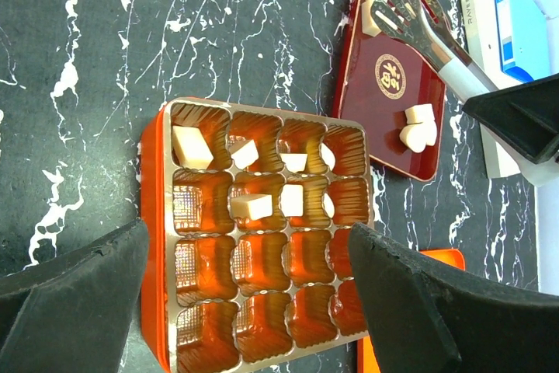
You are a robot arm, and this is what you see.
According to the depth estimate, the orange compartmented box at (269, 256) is 27.0 cm from the camera.
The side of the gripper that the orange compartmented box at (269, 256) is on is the right.
